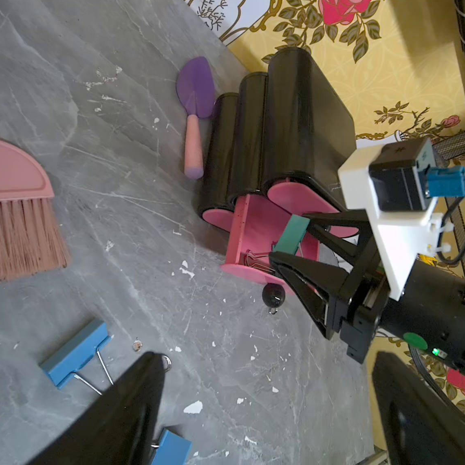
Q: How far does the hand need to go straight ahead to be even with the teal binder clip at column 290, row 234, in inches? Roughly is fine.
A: 6 in
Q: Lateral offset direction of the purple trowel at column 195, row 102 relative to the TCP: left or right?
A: left
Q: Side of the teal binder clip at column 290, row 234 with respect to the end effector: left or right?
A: right
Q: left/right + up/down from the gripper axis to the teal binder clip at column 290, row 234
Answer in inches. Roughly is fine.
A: 1 in right, 2 in down
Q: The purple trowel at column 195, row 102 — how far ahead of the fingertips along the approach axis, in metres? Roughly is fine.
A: 0.40 m
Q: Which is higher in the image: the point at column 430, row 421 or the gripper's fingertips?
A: the gripper's fingertips
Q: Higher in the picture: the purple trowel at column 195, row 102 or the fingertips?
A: the purple trowel at column 195, row 102
